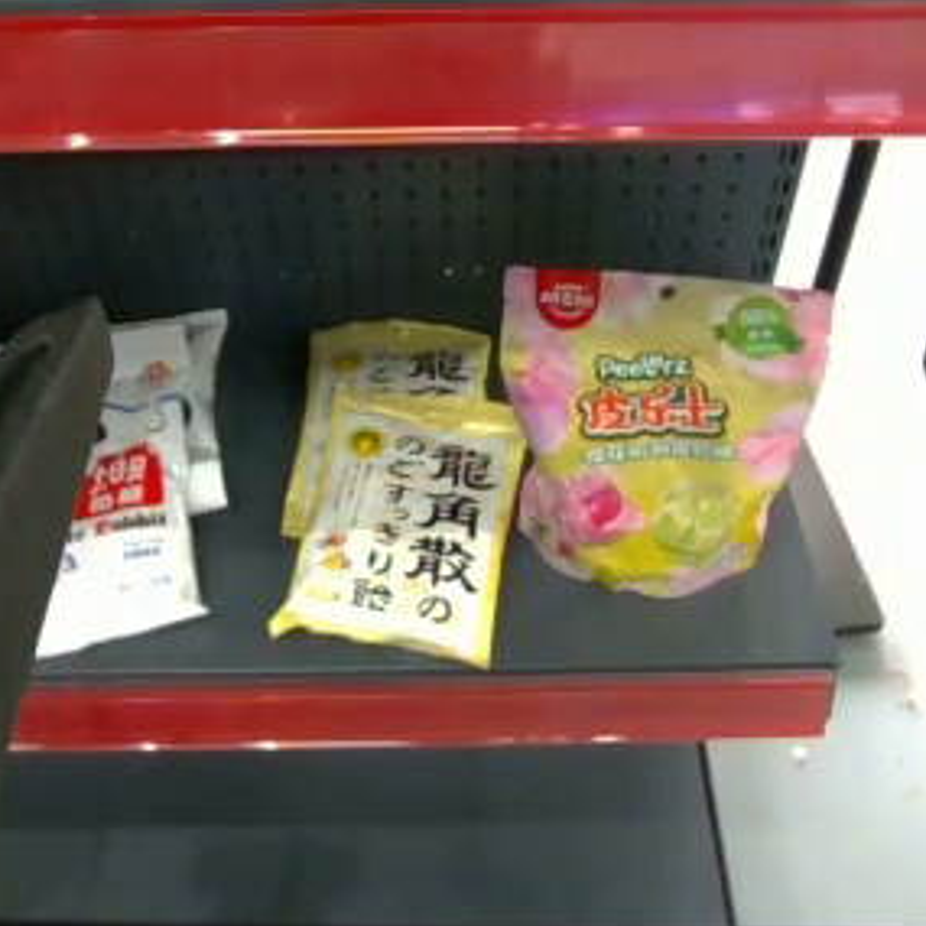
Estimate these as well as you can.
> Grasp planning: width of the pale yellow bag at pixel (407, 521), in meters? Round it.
Around 0.12 m.
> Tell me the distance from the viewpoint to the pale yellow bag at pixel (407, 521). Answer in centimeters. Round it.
Around 70 cm.
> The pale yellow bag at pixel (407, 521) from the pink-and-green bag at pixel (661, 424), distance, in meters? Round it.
Around 0.18 m.
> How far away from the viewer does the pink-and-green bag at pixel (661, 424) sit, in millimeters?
Around 627 mm.
